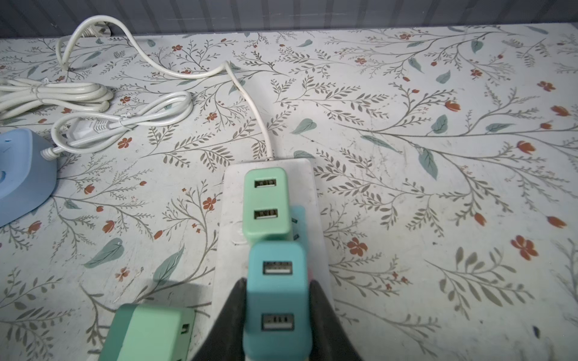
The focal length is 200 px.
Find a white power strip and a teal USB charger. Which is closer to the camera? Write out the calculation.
White power strip: pixel (233, 247), depth ≈ 14.6 cm
Teal USB charger: pixel (278, 339), depth ≈ 7.6 cm
Compare the depths: 7.6 < 14.6
Closer: teal USB charger
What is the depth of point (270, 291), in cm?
8.2
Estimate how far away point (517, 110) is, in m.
0.23
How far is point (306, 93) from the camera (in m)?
0.27
